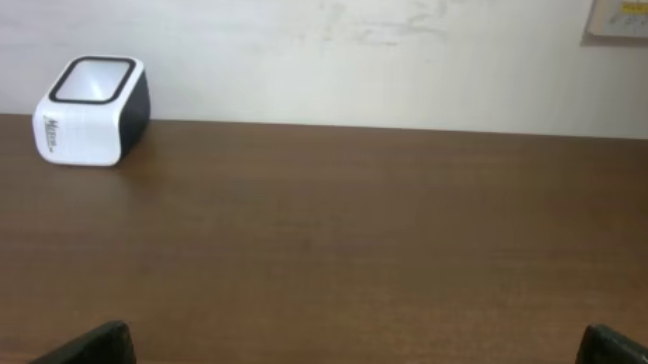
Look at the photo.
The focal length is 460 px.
[request] Depth estimate for the spot at <284, 80>, please.
[reply] Approx. 60.0 centimeters.
[request] I need to know which of the spot at <48, 360> and the spot at <370, 11> is farther from the camera.
[reply] The spot at <370, 11>.
[request] Quick sanity check: the spot at <345, 24> more than 30 centimeters out from the camera? Yes or no?
[reply] Yes.
[request] Please compute the straight-line distance between the spot at <48, 360> and the spot at <284, 80>.
[reply] Approx. 54.8 centimeters.
[request] Give the depth of the spot at <61, 100> relative to the camera.
[reply] Approx. 50.0 centimeters.
[request] Would you say the spot at <496, 99> sits under 20 centimeters away from the camera? Yes or no?
[reply] No.
[request] Let me know whether the spot at <392, 14> is farther from the camera than 100 centimeters. Yes or no?
[reply] No.
